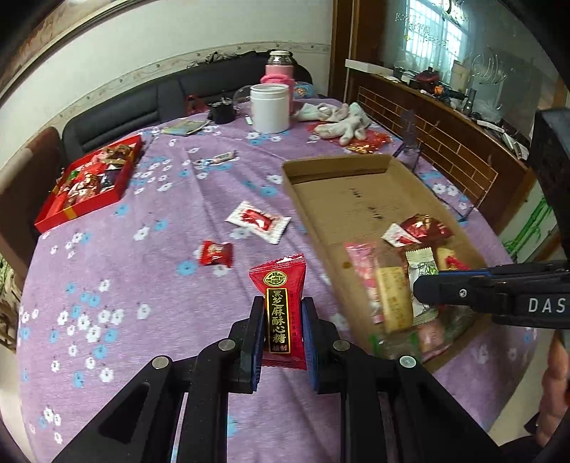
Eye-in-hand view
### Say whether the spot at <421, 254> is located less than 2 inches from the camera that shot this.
nope

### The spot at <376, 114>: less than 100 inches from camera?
yep

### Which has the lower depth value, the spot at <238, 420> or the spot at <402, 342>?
the spot at <238, 420>

